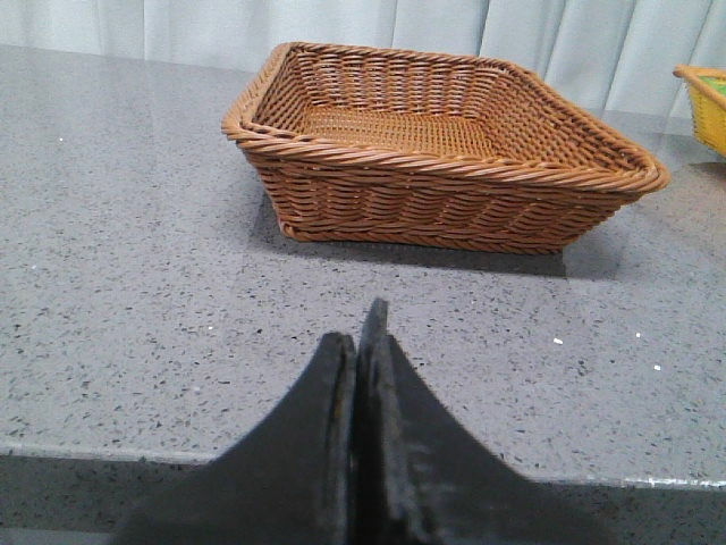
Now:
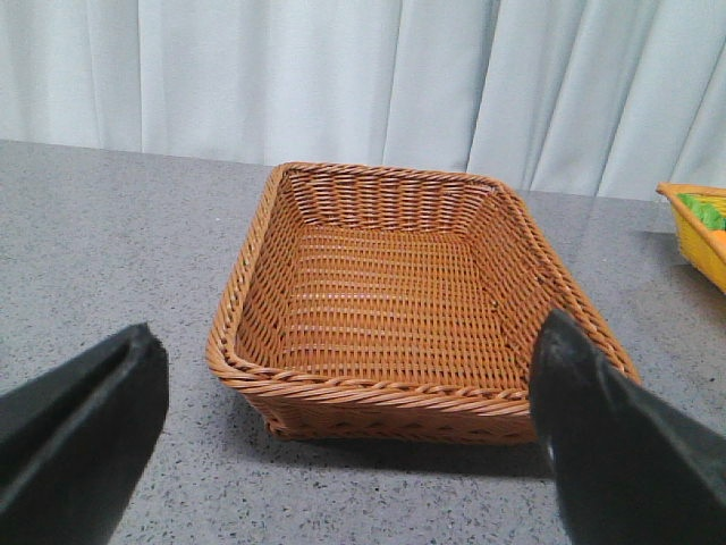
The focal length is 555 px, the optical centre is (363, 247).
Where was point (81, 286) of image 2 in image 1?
[86, 137]
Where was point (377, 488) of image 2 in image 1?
[397, 275]
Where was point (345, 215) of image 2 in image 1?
[353, 98]
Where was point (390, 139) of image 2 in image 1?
[397, 45]
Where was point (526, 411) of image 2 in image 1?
[553, 176]
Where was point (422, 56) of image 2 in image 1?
out of view
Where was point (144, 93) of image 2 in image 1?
out of view
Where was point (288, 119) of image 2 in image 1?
[293, 24]
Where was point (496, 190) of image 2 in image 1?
[507, 69]
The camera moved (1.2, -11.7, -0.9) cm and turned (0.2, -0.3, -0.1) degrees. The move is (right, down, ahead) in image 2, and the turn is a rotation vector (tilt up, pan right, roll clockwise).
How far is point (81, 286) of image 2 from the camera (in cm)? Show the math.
Match in image 1: (86, 137)
Lens distortion: small
With the camera's turn undone = (86, 137) rotated by (-0.2, 0.3, 0.1) degrees = (90, 139)
Parallax in y = 139 − 286 = -147 px
Pixels from centre = 139 − 247 = -108 px
Depth = (focal length × move down − pixels from centre × move ahead) ÷ parallax = (555 × (-11.7) − (-108) × (-0.9)) ÷ (-147) = (-6493.5 − 97.2) ÷ (-147) = -6590.7 ÷ (-147) = 44.8 cm
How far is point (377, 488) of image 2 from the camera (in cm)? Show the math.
Match in image 1: (397, 275)
Lens distortion: small
With the camera's turn undone = (397, 275) rotated by (-0.2, 0.3, 0.1) degrees = (400, 277)
Parallax in y = 277 − 488 = -211 px
Pixels from centre = 277 − 247 = 30 px
Depth = (focal length × move down − pixels from centre × move ahead) ÷ parallax = (555 × (-11.7) − 30 × (-0.9)) ÷ (-211) = (-6493.5 − (-27)) ÷ (-211) = -6466.5 ÷ (-211) = 30.6 cm
